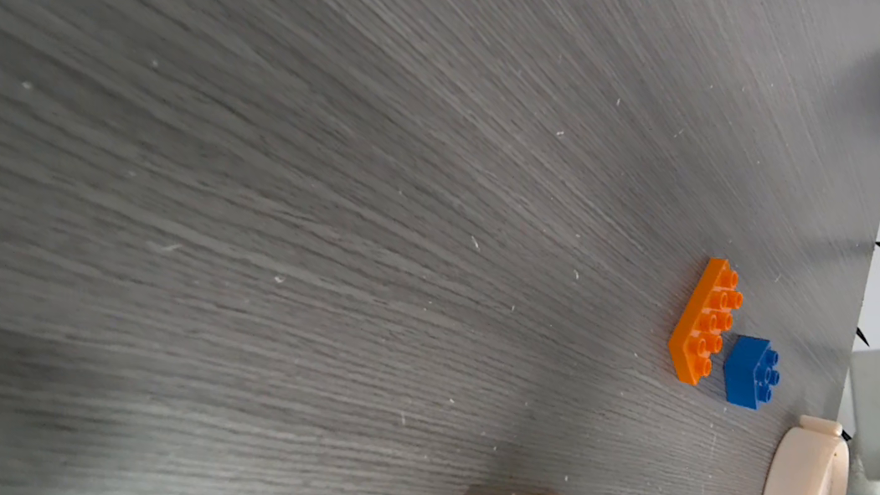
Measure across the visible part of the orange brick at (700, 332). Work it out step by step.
Physical size ≈ 6.8 cm
Opposite edges: (679, 379), (730, 267)
Size in the image = √((730 − 679)² + (379 − 267)²) = 123 px
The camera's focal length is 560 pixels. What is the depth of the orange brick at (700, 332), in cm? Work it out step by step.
Distance = focal length × physical size ÷ size in the image = 560 × 6.8 ÷ 123 = 31.0 cm
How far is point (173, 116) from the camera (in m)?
0.117
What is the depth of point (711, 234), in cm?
32.5
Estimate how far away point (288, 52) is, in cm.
13.3
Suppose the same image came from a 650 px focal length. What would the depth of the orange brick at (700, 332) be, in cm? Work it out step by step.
Distance = focal length × physical size ÷ size in the image = 650 × 6.8 ÷ 123 = 35.9 cm
